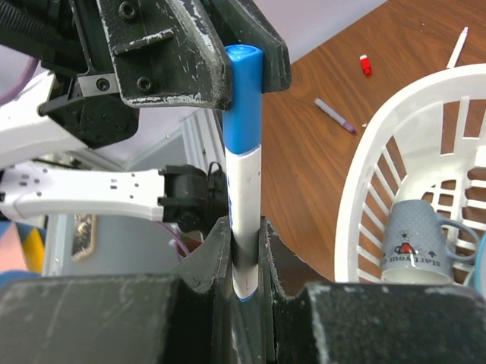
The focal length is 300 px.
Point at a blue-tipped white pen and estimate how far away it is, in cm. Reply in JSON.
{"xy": [241, 121], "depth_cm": 9.1}
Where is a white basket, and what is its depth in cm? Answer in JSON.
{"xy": [408, 119], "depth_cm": 30.8}
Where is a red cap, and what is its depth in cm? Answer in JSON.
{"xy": [365, 62], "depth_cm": 50.8}
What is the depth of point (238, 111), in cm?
8.7
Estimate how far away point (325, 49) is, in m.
0.583
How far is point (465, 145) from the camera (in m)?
0.344
